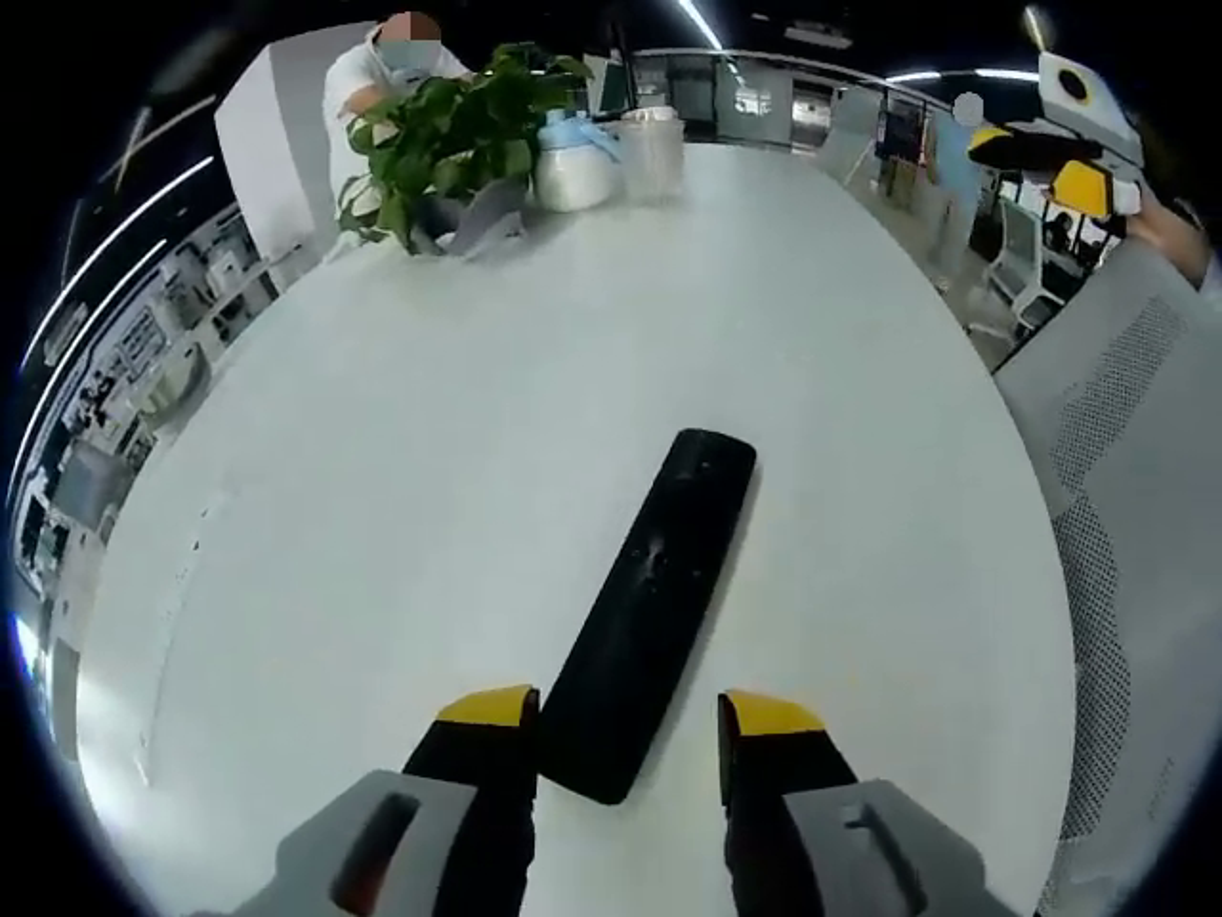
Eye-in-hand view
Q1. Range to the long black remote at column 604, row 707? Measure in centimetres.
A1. The depth is 11.9 centimetres.

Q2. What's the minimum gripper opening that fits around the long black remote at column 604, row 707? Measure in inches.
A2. Probably around 1.5 inches.

